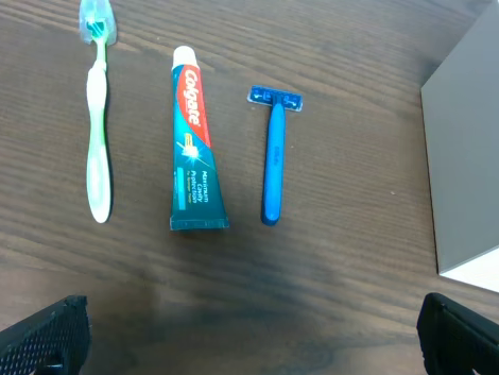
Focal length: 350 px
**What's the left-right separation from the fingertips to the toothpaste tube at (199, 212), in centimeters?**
2.8 centimeters left

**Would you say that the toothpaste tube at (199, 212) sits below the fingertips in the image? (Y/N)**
N

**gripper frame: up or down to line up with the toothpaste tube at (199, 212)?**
down

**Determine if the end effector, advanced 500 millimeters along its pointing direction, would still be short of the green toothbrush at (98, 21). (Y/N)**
N

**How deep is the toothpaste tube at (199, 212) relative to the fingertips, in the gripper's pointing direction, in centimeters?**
around 10.7 centimeters

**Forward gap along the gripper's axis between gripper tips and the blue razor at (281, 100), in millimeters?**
around 201 millimeters

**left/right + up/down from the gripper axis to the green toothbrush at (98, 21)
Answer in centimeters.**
11.2 centimeters left, then 7.4 centimeters up

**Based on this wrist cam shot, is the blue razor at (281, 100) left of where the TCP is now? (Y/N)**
N

